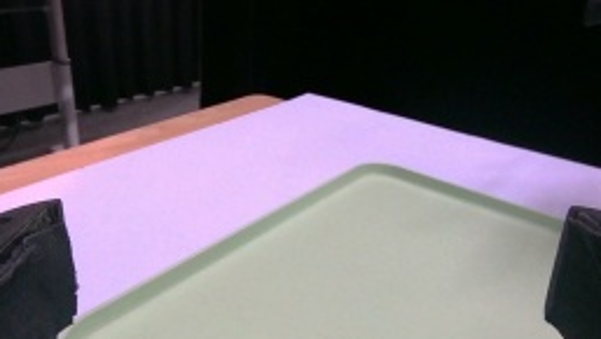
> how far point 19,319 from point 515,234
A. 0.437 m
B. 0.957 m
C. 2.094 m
A. 0.437 m
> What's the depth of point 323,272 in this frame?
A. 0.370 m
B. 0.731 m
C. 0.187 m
A. 0.370 m
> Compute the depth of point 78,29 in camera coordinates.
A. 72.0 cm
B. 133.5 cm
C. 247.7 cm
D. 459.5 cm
C. 247.7 cm
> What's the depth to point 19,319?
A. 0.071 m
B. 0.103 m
A. 0.071 m
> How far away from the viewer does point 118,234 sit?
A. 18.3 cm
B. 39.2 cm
B. 39.2 cm
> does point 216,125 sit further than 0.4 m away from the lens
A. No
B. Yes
B. Yes
